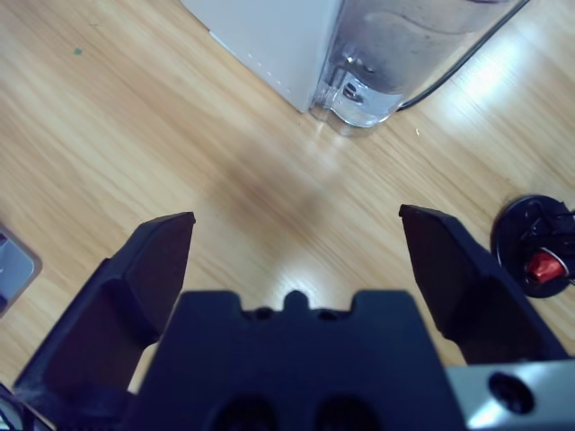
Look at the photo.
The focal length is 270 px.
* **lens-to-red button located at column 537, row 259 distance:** 25.3 cm
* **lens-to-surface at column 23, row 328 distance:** 23.3 cm
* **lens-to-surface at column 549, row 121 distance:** 29.9 cm
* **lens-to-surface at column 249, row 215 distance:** 26.0 cm
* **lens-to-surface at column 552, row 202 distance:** 28.3 cm
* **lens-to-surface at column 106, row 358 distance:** 6.6 cm
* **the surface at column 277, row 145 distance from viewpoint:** 26.7 cm
